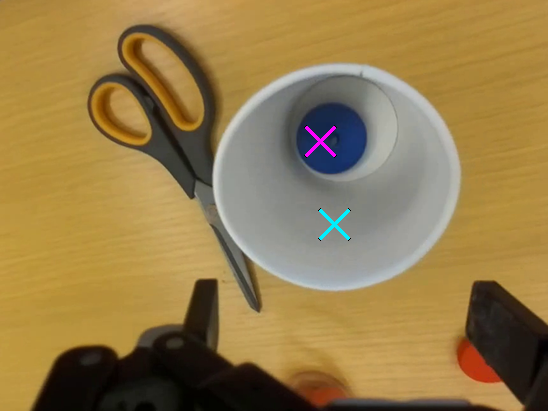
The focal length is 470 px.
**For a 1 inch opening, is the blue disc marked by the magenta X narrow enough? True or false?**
false

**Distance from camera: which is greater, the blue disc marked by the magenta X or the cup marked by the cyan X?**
the blue disc

